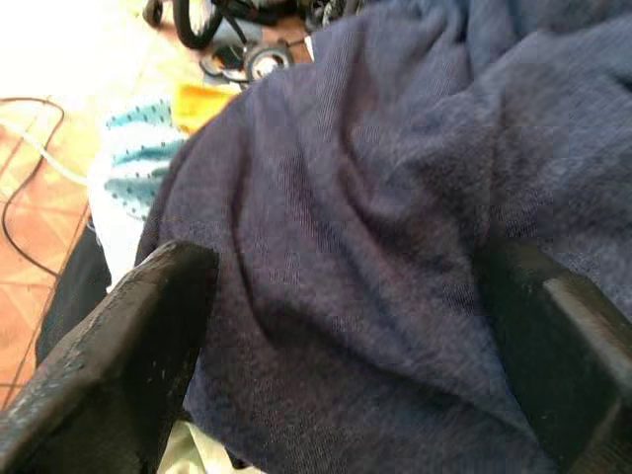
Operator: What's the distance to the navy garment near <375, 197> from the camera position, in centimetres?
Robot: approx. 9.6 cm
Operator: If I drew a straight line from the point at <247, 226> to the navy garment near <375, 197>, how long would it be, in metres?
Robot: approx. 0.034 m
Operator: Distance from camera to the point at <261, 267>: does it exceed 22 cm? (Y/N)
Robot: N
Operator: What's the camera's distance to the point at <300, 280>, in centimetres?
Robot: approx. 9.3 cm
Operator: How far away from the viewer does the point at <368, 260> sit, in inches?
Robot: approx. 3.6 in
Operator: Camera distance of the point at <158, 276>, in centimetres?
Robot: approx. 7.3 cm
